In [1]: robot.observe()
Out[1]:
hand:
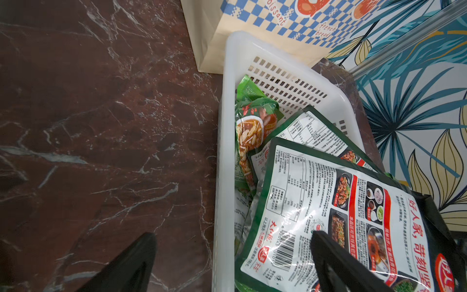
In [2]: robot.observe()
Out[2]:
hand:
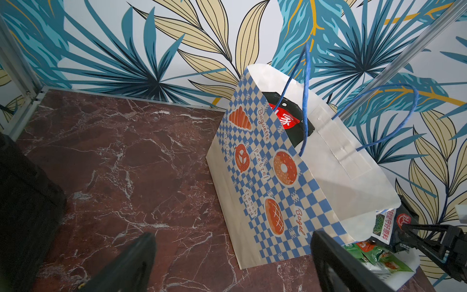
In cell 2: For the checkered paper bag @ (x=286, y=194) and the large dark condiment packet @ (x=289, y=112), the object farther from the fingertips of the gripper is the large dark condiment packet.
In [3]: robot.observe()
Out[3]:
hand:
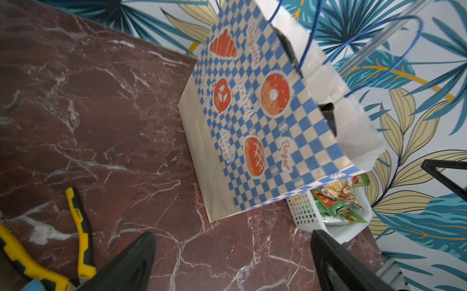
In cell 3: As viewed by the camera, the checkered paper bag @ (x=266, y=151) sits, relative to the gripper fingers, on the right.
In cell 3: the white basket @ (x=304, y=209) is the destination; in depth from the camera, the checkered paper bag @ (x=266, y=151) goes farther
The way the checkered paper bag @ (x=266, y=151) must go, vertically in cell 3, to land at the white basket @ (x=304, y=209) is down.
